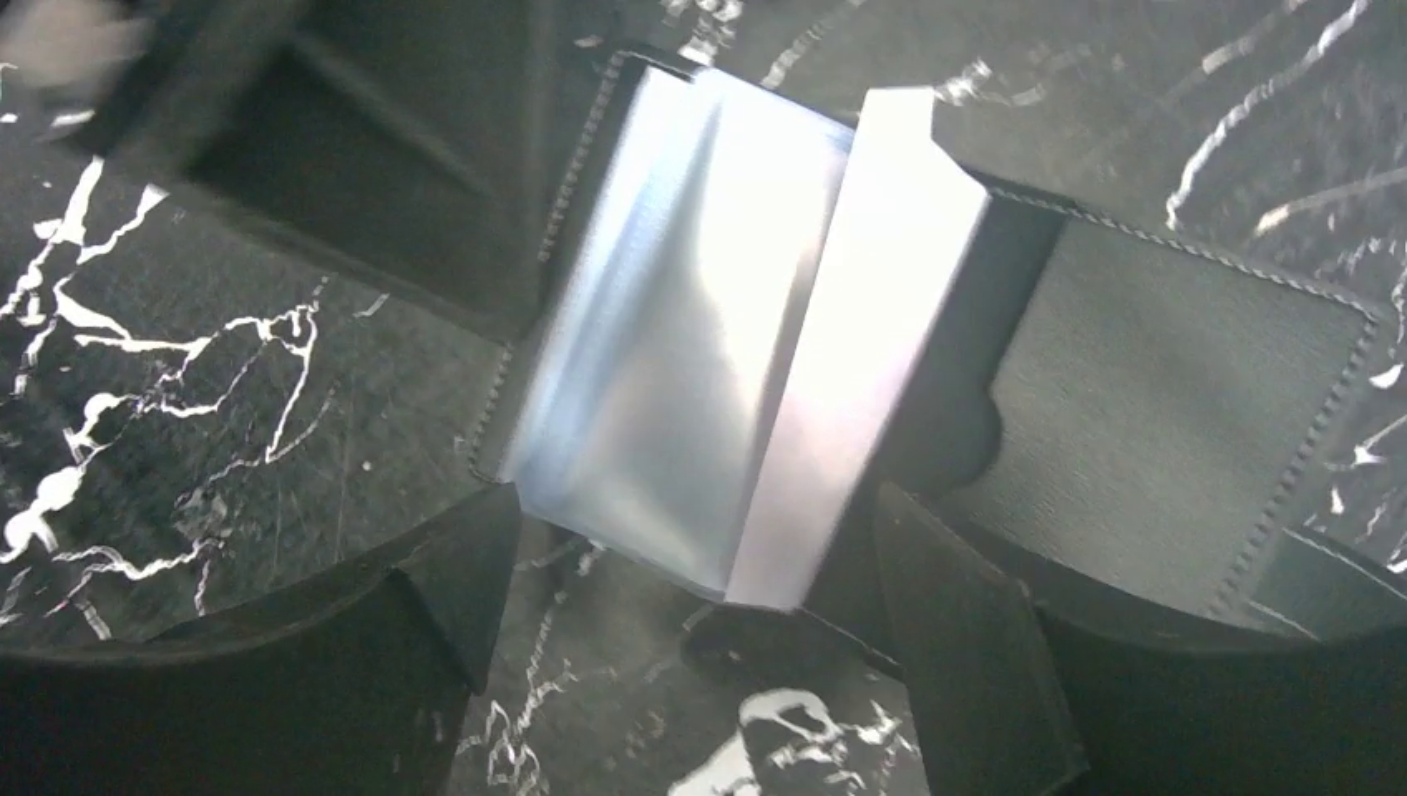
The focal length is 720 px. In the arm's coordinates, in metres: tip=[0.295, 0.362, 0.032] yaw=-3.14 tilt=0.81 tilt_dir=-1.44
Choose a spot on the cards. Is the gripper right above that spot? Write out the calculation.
Cards: pixel (732, 349)
Going straight down, the gripper lands at: (695, 497)
Gap right in the picture ~ 0.008 m
Gap up in the picture ~ 0.031 m
Picture right, in the arm's axes = (cos(yaw), sin(yaw)) = (cos(-3.14), sin(-3.14)) = (-1.000, -0.002)
Picture up, in the arm's axes = (-sin(yaw), cos(yaw)) = (0.002, -1.000)
Move = gap right * picture right + gap up * picture up = 0.008 * (-1.000, -0.002) + 0.031 * (0.002, -1.000) = (-0.008, -0.031) m
New position = tip + move = (0.295, 0.362) + (-0.008, -0.031) = (0.287, 0.331) m
Distance to move = sqrt((-0.008)**2 + (-0.031)**2) = 0.032 m
Lined up (within 0.02 m)? 0.032 >= 0.02, so no
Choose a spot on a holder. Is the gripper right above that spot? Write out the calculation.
Holder: pixel (1180, 417)
Going straight down, the gripper lands at: (695, 497)
Gap right in the picture ~ 0.100 m
Gap up in the picture ~ 0.017 m
Picture right, in the arm's axes = (cos(yaw), sin(yaw)) = (cos(-3.14), sin(-3.14)) = (-1.000, -0.002)
Picture up, in the arm's axes = (-sin(yaw), cos(yaw)) = (0.002, -1.000)
Move = gap right * picture right + gap up * picture up = 0.100 * (-1.000, -0.002) + 0.017 * (0.002, -1.000) = (-0.100, -0.017) m
New position = tip + move = (0.295, 0.362) + (-0.100, -0.017) = (0.195, 0.345) m
Distance to move = sqrt((-0.100)**2 + (-0.017)**2) = 0.101 m
Lined up (within 0.02 m)? 0.101 >= 0.02, so no
